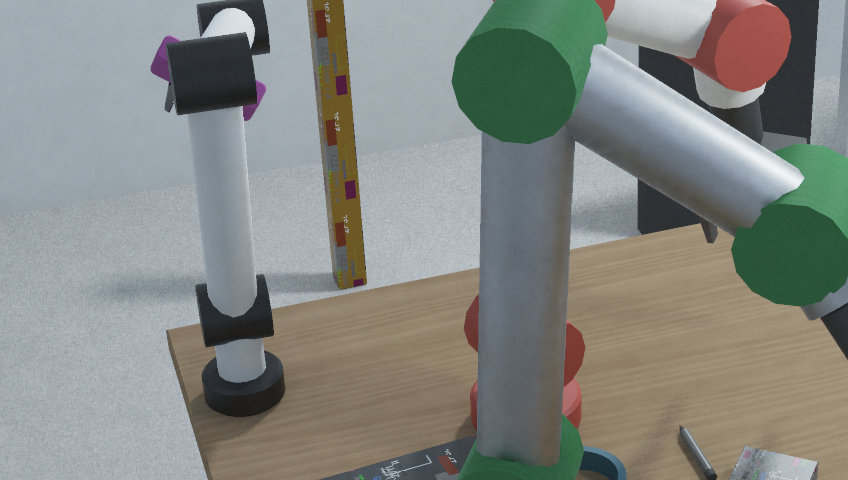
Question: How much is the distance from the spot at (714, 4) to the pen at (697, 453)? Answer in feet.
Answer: It's about 1.5 feet.

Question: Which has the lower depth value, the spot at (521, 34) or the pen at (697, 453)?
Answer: That's the spot at (521, 34).

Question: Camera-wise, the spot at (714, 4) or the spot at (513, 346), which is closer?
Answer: It looks like the spot at (513, 346) is nearer.

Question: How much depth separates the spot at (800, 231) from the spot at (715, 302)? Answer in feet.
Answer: It's 2.2 feet deeper.

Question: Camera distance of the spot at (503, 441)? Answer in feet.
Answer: Approximately 4.9 feet.

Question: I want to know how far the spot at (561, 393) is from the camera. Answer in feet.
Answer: The camera is 4.9 feet from the spot at (561, 393).

